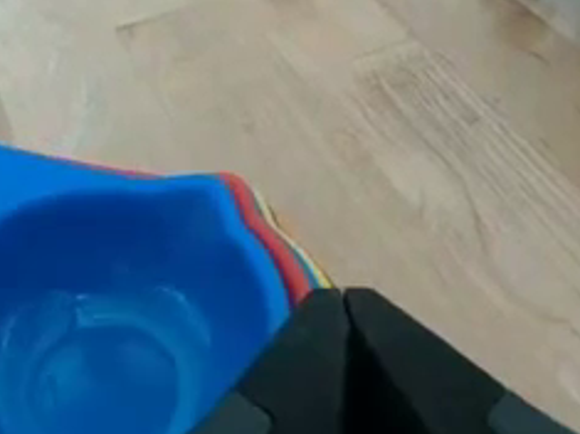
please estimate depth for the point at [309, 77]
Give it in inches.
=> roughly 10.1 inches
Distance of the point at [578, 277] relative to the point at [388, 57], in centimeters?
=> roughly 9.7 centimeters
